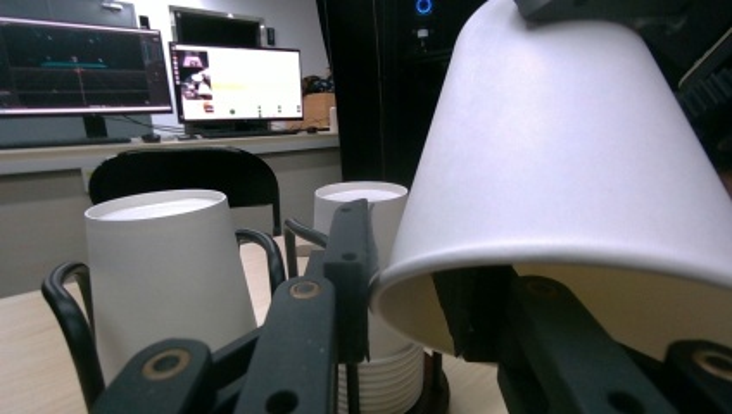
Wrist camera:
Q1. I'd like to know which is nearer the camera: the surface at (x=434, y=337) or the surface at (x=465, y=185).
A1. The surface at (x=465, y=185).

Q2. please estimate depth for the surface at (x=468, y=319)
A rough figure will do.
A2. 8 cm.

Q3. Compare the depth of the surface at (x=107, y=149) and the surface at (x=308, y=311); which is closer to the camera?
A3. The surface at (x=308, y=311).

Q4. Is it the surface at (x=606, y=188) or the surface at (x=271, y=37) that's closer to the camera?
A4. The surface at (x=606, y=188).

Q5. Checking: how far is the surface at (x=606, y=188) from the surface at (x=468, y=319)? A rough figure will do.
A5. 4 cm.

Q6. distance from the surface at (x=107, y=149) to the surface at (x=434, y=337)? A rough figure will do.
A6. 154 cm.

